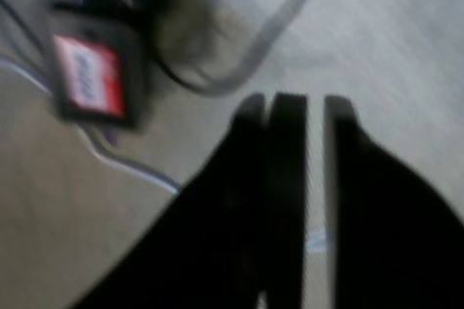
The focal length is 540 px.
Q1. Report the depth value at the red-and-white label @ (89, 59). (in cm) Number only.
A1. 55.3

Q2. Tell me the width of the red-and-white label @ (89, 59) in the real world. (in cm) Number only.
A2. 5.8

